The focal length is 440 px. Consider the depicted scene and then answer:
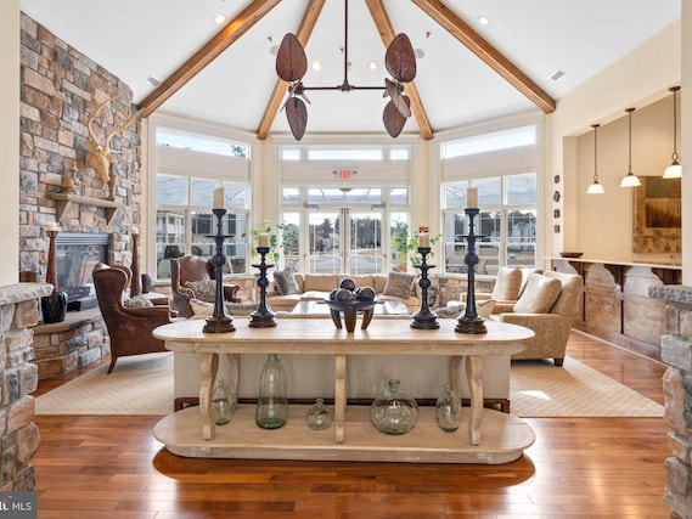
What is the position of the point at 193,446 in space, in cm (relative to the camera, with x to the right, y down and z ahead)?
(-91, 112, 266)

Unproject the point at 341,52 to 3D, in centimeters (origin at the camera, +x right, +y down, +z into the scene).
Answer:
(-9, -370, 796)

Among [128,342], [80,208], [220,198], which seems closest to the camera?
[220,198]

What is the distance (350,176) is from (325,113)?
4.55 ft

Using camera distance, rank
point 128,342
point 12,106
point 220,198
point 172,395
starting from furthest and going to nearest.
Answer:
point 128,342, point 172,395, point 220,198, point 12,106

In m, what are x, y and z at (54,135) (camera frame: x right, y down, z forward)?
(-3.47, -1.48, 5.26)

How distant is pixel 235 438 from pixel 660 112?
7948 millimetres

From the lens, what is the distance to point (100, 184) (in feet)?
20.4

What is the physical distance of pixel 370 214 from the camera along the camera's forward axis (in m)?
9.60

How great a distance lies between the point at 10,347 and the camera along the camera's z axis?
170 centimetres

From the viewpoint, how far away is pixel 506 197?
8.50 metres

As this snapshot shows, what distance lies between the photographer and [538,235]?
7979 mm

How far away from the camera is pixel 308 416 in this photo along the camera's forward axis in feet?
9.69

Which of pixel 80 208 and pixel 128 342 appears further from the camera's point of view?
pixel 80 208

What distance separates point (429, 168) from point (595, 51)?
385 cm

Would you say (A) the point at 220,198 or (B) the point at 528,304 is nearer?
(A) the point at 220,198

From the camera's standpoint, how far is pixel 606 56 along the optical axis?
6018 mm

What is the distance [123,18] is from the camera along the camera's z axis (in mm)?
5621

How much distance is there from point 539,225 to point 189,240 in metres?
6.44

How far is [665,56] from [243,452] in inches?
237

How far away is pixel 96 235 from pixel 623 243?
8.03 m

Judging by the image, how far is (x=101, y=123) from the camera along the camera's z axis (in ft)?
20.5

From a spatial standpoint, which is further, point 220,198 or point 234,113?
point 234,113
